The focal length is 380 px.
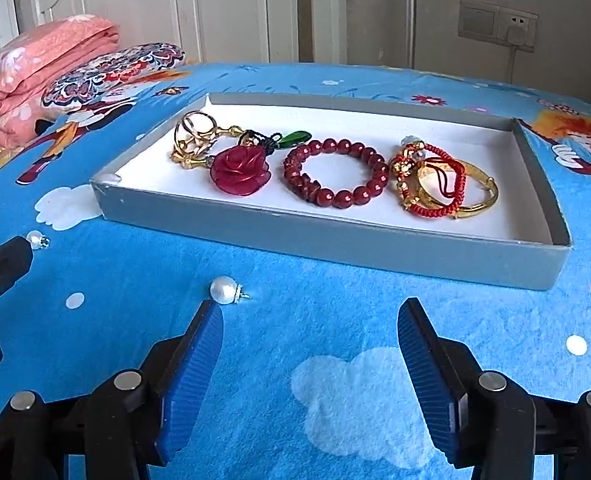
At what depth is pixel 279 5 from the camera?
79.9 cm

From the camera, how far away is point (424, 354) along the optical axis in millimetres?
90

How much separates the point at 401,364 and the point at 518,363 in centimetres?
5.6

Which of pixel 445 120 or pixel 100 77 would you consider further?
pixel 100 77

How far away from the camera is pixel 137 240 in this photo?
23.2cm

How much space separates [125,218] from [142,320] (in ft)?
0.294

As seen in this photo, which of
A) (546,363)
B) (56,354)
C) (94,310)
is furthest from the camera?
(94,310)

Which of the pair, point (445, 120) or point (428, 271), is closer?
point (428, 271)

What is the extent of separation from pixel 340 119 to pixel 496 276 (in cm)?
20.2

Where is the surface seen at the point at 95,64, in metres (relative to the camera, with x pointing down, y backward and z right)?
(-0.438, -0.788, -0.517)

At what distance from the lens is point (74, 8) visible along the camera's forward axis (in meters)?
1.135

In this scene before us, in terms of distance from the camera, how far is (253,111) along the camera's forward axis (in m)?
0.340

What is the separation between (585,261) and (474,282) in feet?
0.288

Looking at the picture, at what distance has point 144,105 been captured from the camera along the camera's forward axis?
1.436 ft

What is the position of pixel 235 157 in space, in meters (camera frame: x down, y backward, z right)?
(-0.057, -0.255, -0.042)

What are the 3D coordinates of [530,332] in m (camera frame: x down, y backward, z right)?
(0.048, -0.156, 0.115)

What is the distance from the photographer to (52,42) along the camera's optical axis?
88.5cm

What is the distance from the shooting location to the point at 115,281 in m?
0.204

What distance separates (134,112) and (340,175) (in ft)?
0.984

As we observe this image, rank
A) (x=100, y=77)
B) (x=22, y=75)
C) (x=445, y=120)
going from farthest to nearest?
(x=22, y=75), (x=100, y=77), (x=445, y=120)

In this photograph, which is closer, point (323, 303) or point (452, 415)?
point (452, 415)

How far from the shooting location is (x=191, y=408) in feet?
0.279

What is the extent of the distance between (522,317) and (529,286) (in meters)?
0.020
